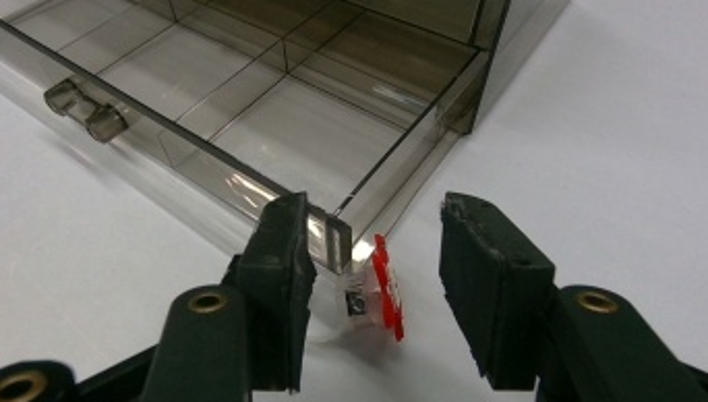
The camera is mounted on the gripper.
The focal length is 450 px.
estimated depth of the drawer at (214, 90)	19.1 centimetres
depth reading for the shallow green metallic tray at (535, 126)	not found
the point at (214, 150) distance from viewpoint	12.9 centimetres
